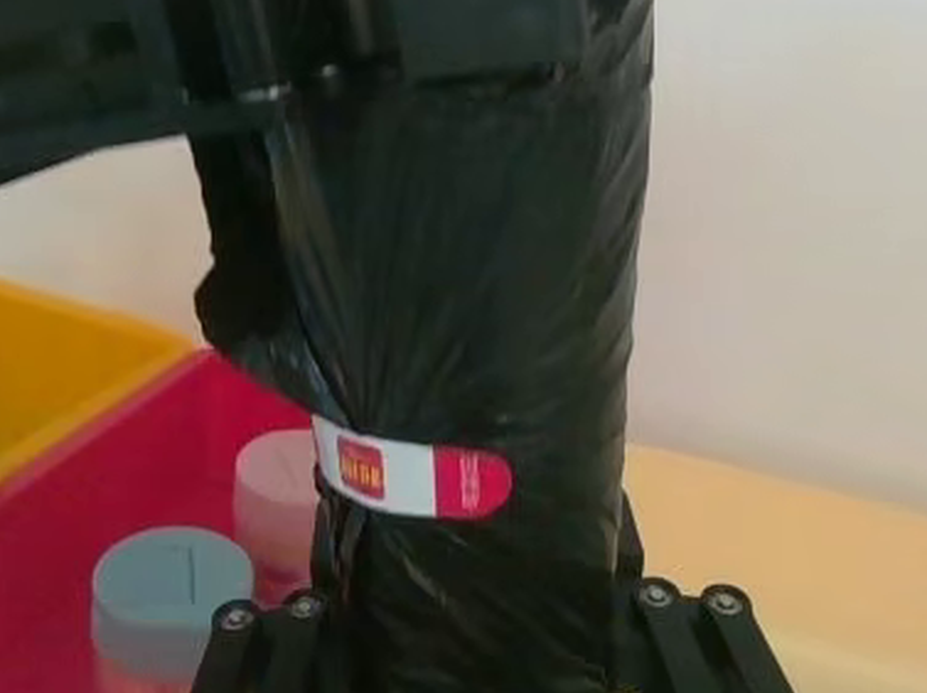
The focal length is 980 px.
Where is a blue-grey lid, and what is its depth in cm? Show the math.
Pixel: (163, 581)
Edge pixels: (115, 662), (207, 531)
Size in the image = √((207 − 115)² + (662 − 531)²) = 160 px
Physical size ≈ 5.0 cm
Distance from the camera = focal length × physical size ÷ size in the image = 980 × 5.0 ÷ 160 = 30.6 cm
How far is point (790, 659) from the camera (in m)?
0.44
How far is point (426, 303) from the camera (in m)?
0.11
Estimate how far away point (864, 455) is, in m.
0.47
